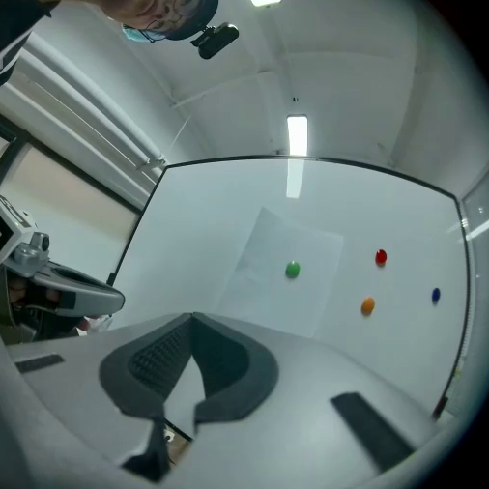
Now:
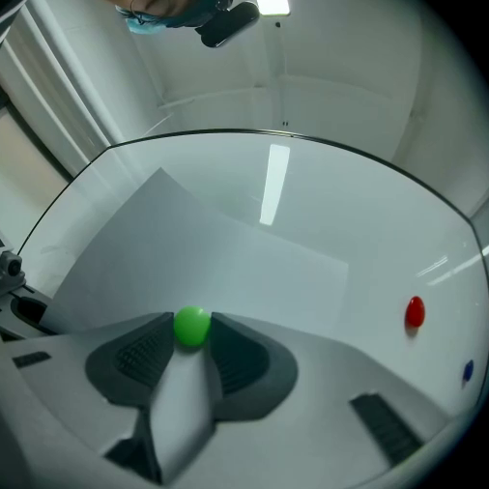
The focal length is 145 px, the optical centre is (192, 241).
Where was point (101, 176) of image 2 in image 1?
[189, 195]
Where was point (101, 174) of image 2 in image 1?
[187, 193]
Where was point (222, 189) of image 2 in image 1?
[287, 207]
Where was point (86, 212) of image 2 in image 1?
[195, 223]
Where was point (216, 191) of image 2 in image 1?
[285, 208]
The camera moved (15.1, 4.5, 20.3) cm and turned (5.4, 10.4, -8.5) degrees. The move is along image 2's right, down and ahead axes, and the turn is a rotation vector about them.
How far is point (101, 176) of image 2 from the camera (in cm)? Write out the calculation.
Match in image 1: (189, 195)
Lens distortion: too large to triangulate
Depth by eye ≈ 32.9 cm
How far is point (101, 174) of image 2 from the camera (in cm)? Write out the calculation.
Match in image 1: (187, 193)
Lens distortion: too large to triangulate
Depth by eye ≈ 33.6 cm
